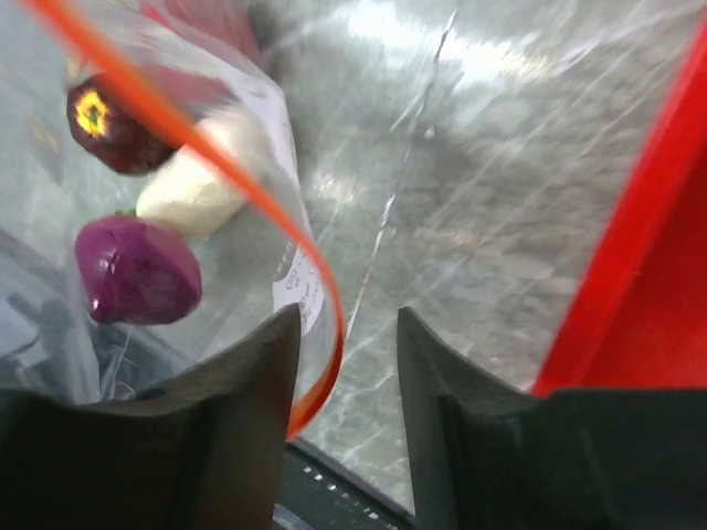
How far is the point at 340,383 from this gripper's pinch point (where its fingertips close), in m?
0.18

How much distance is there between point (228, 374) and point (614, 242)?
0.13 metres

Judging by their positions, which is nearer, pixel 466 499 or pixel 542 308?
pixel 466 499

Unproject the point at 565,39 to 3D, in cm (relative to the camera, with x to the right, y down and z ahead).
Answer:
(9.5, -10.4, 20.0)

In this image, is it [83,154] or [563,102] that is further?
[83,154]

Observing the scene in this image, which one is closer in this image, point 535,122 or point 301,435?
point 535,122

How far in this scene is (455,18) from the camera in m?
0.22

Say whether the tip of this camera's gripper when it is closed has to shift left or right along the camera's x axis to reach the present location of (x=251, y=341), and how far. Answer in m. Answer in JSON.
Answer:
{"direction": "left", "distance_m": 0.022}

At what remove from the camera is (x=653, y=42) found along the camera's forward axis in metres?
0.19

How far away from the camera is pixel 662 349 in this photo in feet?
0.69

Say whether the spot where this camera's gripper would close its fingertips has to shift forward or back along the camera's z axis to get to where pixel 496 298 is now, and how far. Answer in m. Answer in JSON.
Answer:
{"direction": "forward", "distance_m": 0.098}

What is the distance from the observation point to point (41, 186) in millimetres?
434

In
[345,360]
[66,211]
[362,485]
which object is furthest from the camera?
[66,211]

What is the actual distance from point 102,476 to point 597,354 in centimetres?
23.6

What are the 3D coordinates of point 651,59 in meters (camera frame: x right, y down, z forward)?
(0.126, -0.089, 0.188)

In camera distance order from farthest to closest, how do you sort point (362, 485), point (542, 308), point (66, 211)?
point (66, 211) > point (362, 485) > point (542, 308)

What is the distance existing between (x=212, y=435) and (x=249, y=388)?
19 mm

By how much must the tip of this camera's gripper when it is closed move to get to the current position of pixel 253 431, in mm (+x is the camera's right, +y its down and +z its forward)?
(-16, 15, -63)

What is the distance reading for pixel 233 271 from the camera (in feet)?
1.11

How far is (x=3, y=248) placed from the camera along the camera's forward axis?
50.1cm

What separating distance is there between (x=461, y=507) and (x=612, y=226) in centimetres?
11.7

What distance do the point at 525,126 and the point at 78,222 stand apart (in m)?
0.41

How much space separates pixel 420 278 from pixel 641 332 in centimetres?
11.8

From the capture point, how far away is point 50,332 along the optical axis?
47.8 centimetres

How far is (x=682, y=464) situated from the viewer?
0.03 metres

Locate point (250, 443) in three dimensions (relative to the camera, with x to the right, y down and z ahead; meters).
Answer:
(-0.022, 0.035, 0.084)

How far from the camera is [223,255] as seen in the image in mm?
339
